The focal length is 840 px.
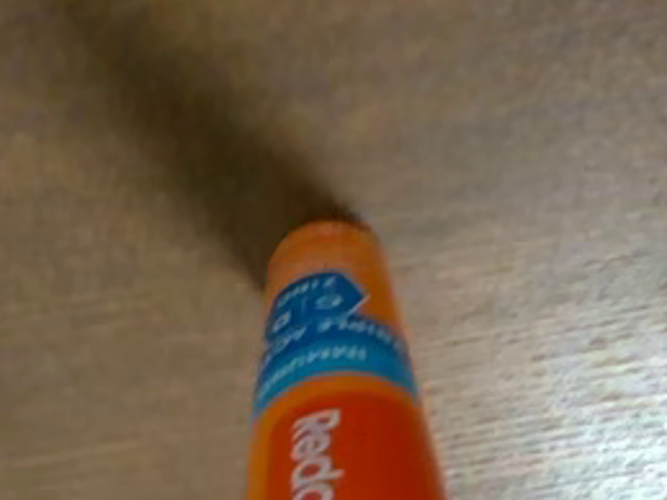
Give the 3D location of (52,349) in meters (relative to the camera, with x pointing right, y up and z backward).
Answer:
(-0.064, -0.023, -0.189)

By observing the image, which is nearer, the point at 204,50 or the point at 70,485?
the point at 204,50

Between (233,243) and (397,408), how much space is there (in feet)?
0.263

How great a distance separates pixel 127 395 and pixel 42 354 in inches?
0.85

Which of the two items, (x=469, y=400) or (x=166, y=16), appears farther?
(x=469, y=400)

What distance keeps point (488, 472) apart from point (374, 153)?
0.086m

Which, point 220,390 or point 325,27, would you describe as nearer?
point 325,27

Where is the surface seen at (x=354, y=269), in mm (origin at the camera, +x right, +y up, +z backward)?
(4, -4, -155)

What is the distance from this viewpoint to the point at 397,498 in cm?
9.4

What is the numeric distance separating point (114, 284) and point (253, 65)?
57 millimetres

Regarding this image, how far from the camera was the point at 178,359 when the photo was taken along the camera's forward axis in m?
0.191

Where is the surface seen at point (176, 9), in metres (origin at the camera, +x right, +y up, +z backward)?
(-0.031, 0.047, -0.166)

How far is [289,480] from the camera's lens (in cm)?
9.9

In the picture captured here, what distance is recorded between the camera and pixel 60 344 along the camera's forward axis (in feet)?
0.619

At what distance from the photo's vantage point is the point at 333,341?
0.127 meters

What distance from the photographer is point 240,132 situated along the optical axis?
17.5cm

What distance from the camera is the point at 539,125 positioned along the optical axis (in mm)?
177

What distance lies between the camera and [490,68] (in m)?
0.173

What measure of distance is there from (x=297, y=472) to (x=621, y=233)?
115mm

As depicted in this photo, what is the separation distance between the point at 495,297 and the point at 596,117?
45 mm

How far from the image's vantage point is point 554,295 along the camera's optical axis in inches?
7.51
